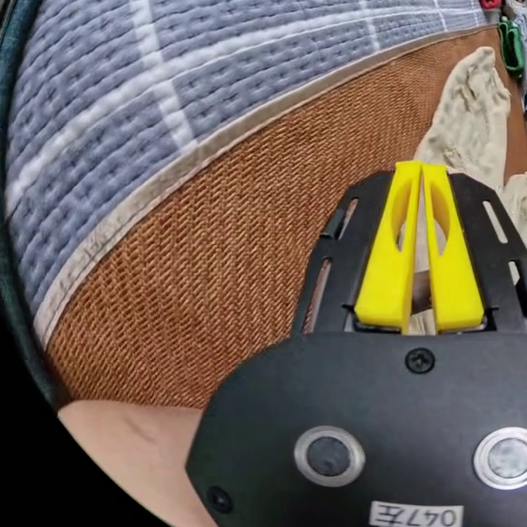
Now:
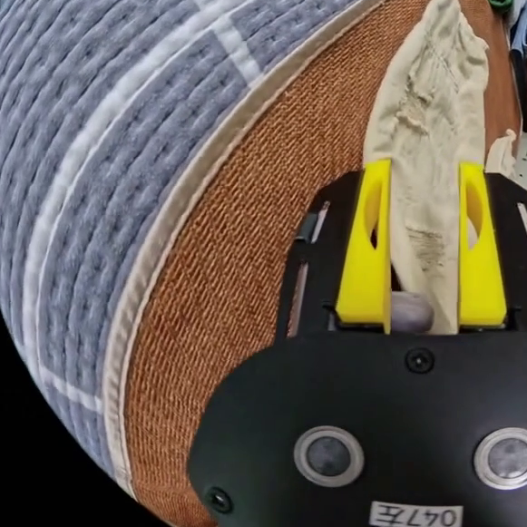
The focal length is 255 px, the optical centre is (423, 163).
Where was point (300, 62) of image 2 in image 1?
[396, 54]
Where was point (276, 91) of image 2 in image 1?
[385, 60]
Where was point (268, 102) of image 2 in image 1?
[382, 63]
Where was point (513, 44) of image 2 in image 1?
out of view
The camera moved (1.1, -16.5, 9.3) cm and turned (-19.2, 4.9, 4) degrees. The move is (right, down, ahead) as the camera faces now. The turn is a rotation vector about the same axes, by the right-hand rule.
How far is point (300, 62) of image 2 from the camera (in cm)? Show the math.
Match in image 1: (396, 54)
Lens distortion: too large to triangulate
Estimated depth ≈ 15.4 cm
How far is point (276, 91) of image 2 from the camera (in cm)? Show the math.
Match in image 1: (385, 60)
Lens distortion: too large to triangulate
Estimated depth ≈ 14.0 cm
